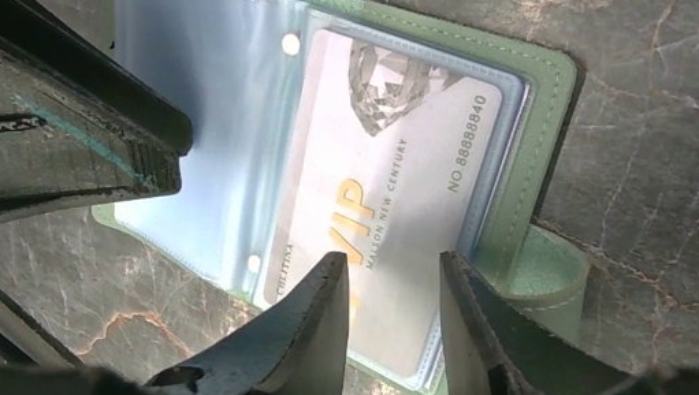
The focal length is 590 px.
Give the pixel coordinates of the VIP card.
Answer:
(397, 172)

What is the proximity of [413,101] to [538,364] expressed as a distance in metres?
0.09

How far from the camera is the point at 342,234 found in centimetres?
16.8

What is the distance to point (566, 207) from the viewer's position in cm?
13.9

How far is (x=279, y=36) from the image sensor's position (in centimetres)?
16.6

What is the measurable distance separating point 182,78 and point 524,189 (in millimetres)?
113

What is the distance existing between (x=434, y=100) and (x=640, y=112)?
0.157ft

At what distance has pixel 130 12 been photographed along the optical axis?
20.5 cm

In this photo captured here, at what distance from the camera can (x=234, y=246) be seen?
0.19 metres

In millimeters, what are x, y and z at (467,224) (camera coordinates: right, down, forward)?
(30, 7, 148)

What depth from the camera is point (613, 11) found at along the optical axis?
0.410ft

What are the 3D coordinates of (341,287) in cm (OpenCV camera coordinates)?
(-0.1, 1.9, 12.5)

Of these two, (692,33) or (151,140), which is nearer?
(692,33)

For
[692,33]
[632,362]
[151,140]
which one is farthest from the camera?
[151,140]

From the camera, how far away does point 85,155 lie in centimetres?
15.7

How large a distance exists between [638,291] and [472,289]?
0.05 metres

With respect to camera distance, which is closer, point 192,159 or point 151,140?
point 151,140

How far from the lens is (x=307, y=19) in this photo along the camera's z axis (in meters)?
0.16
